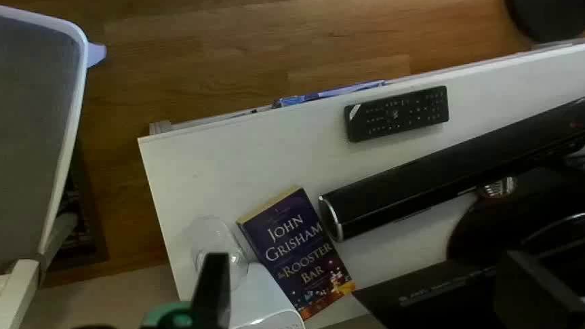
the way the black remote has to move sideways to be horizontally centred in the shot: left.
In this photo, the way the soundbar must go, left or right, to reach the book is left.
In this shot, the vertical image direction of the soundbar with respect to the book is up.
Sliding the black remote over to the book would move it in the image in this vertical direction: down.
